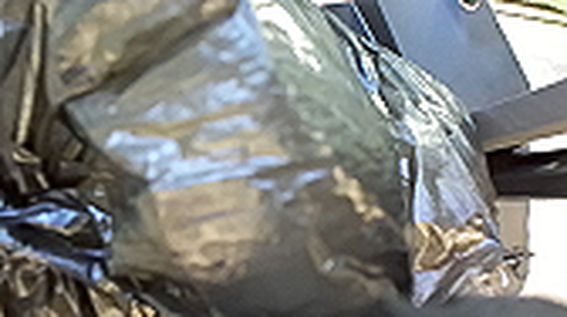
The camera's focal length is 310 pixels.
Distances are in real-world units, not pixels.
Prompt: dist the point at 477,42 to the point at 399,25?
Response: 0.162 meters

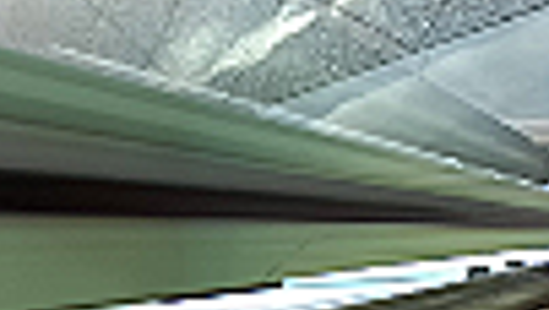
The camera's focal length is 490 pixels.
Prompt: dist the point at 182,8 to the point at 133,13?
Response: 0.277 meters

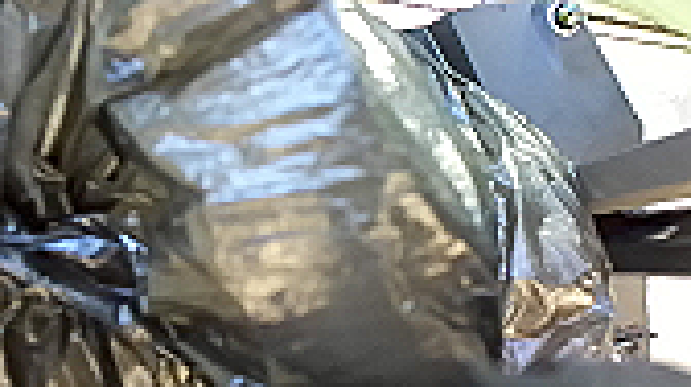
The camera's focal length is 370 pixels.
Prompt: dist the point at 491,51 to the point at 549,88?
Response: 0.101 meters

